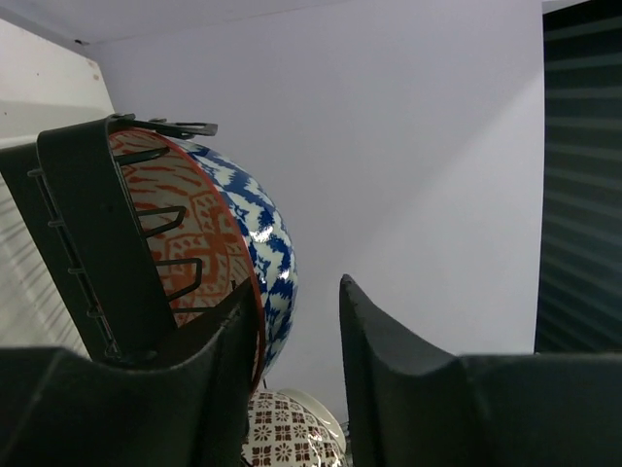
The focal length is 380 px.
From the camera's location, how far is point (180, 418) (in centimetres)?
6.2

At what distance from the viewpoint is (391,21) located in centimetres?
76.3

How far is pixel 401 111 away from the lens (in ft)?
2.72

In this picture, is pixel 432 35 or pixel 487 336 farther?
pixel 487 336

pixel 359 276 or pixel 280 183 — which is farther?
pixel 359 276

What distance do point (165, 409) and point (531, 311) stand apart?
129.4cm

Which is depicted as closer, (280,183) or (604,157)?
(280,183)

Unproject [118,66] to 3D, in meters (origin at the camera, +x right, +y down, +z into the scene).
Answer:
(-0.354, -0.301, 0.665)

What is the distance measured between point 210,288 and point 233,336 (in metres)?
0.09

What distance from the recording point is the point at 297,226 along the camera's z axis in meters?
0.85

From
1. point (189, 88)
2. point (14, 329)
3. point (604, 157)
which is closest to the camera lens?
point (14, 329)

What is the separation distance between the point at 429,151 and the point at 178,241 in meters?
0.79

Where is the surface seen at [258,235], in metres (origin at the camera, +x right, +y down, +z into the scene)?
(-0.019, 0.000, 0.121)

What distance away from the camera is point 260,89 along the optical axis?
741 mm

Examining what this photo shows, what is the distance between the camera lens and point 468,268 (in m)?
1.01

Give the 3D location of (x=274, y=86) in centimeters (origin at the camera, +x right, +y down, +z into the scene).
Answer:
(-8.4, -29.7, 74.5)

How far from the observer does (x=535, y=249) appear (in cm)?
106.0

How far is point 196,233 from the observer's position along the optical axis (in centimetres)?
17.5

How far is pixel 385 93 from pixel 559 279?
7.125 ft

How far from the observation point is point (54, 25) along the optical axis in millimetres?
503

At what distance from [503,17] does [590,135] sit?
1417 mm

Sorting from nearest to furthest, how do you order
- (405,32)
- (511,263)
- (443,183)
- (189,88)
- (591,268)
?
(189,88) → (405,32) → (443,183) → (511,263) → (591,268)

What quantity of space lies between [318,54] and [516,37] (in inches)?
18.39
